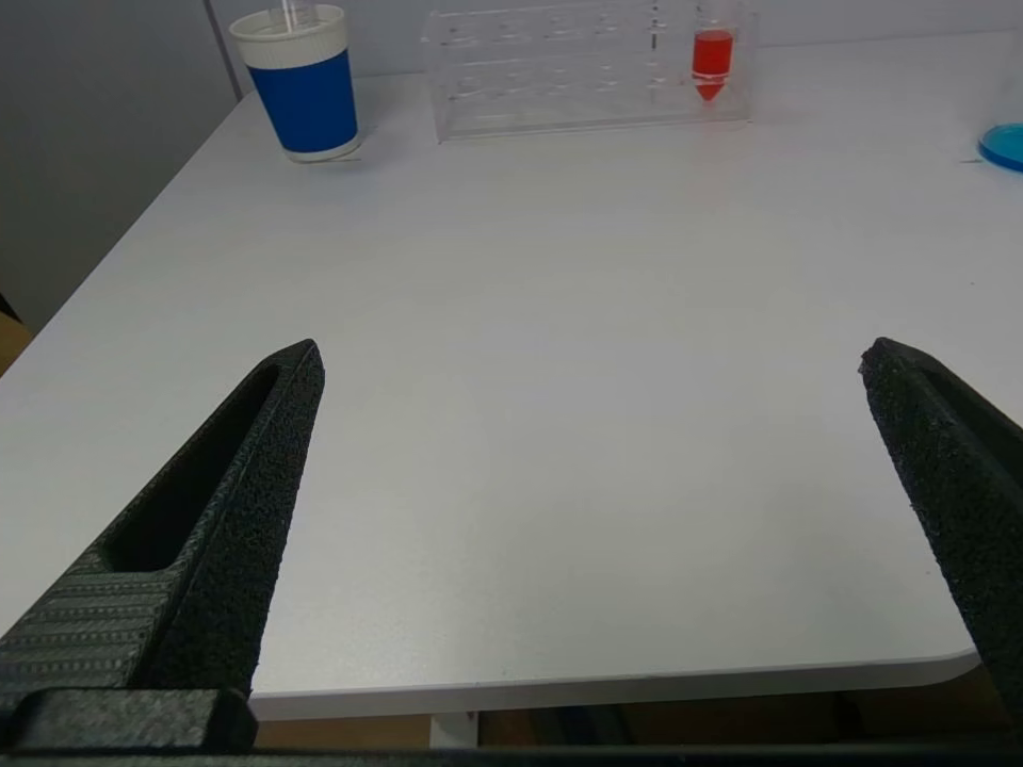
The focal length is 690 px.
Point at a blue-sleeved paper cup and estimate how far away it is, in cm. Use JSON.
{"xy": [290, 41], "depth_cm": 45.6}
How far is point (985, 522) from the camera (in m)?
0.087
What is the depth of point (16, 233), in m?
0.869
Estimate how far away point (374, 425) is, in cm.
30.1
